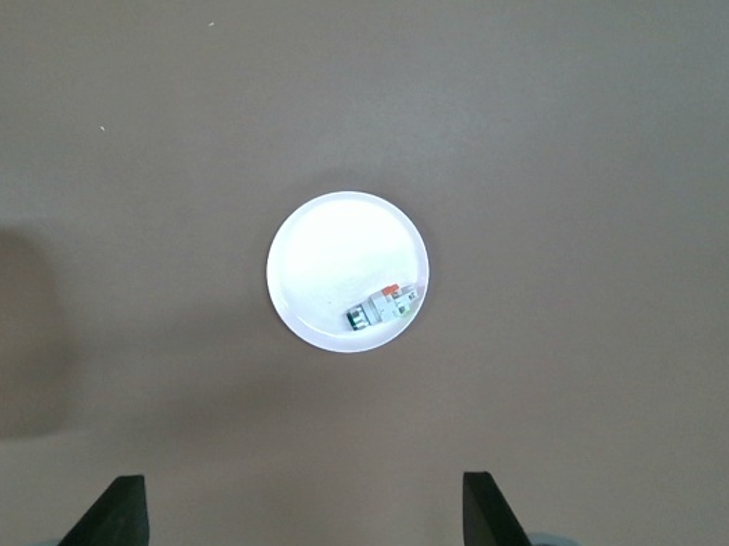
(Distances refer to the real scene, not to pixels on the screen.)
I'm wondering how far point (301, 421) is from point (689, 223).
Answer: They're about 52.0 cm apart.
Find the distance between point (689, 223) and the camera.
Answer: Close to 64.9 cm.
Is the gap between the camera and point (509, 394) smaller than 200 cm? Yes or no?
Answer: Yes.
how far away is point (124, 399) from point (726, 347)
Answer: 73.9 cm or so.
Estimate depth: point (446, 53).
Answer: Around 60.9 cm.
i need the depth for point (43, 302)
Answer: Roughly 61.0 cm.
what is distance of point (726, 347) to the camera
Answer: 67.1 cm.
